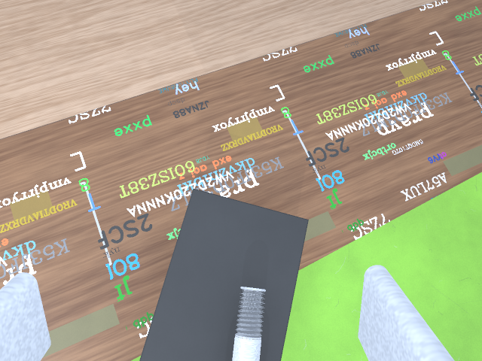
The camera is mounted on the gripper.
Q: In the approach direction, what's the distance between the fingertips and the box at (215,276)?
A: Approximately 11.9 centimeters
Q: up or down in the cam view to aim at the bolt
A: Down
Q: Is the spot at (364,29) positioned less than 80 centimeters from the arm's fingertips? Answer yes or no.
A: Yes
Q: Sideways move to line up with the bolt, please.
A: 1.5 centimeters right
